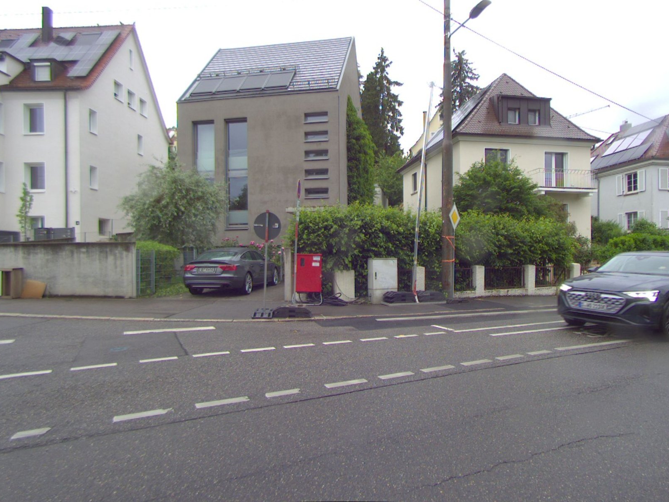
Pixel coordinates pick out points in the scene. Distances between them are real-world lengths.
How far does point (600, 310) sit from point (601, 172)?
107 feet

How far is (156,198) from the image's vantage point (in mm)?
15364

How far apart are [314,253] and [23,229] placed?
684 inches

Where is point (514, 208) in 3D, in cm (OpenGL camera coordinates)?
(800, 182, -1805)

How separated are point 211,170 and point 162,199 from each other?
18.0 ft

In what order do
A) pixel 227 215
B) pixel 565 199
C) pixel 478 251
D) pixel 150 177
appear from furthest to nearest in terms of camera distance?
pixel 565 199
pixel 227 215
pixel 150 177
pixel 478 251

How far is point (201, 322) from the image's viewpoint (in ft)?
26.5

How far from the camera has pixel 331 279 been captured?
1131cm

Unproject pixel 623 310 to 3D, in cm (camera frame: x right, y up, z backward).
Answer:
(556, -110, -774)

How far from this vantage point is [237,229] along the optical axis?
63.1 feet

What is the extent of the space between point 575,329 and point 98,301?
10886 millimetres

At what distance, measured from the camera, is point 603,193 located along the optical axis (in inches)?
1355

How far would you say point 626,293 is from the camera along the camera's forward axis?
26.0 feet

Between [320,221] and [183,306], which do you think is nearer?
[183,306]

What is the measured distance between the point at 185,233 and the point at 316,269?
6.71 m

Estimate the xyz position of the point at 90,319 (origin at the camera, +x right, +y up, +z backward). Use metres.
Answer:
(-4.69, -1.26, -8.09)

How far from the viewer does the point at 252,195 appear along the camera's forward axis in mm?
19053

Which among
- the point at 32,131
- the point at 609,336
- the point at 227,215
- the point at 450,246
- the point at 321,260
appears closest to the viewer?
the point at 609,336

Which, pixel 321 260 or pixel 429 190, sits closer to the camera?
pixel 321 260

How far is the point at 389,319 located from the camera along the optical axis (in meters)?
8.58

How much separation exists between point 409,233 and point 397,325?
4.65 meters

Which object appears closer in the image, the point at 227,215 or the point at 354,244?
the point at 354,244

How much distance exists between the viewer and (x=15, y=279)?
1188 centimetres
